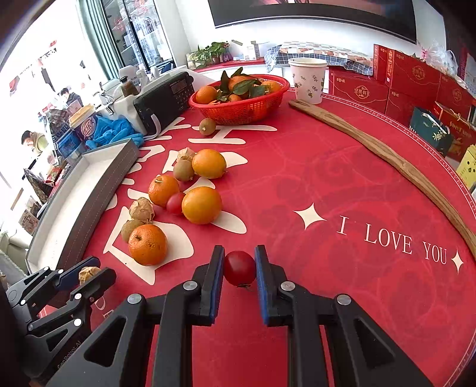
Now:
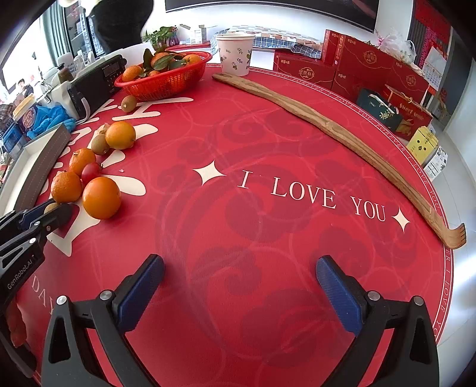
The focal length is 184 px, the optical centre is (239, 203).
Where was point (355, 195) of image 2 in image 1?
[426, 240]
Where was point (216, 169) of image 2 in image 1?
[317, 213]
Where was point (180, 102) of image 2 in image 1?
[263, 130]
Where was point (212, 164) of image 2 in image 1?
[312, 207]
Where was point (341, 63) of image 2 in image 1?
[393, 80]
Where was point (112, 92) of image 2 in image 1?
[181, 109]
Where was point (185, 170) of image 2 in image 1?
[287, 212]
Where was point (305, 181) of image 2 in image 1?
[390, 228]
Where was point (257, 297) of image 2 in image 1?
hidden
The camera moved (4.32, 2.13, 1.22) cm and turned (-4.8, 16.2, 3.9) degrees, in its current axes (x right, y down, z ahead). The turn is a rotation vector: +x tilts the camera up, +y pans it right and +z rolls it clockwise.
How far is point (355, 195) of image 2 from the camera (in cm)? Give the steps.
Same point in image 1: (426, 240)
Lens distortion: too large to triangulate
Estimated depth ≈ 14.2 cm
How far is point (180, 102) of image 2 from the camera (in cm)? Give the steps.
Same point in image 1: (263, 130)
Lens distortion: too large to triangulate
Estimated depth ≈ 22.5 cm
